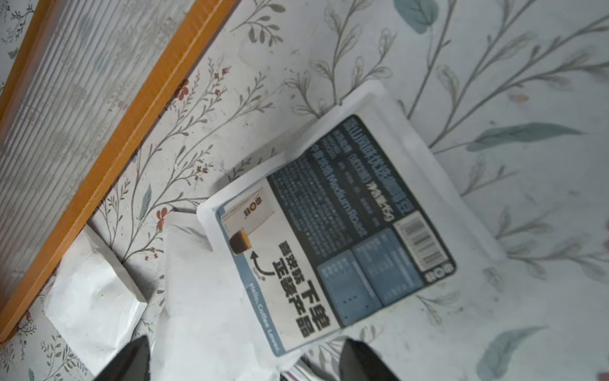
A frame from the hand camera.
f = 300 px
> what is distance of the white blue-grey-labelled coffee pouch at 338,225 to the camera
150 mm
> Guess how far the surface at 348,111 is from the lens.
161 mm
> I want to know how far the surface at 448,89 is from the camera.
150 mm
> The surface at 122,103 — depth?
226 mm
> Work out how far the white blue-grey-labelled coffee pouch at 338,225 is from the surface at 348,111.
55 mm
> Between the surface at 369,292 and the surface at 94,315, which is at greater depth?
the surface at 94,315
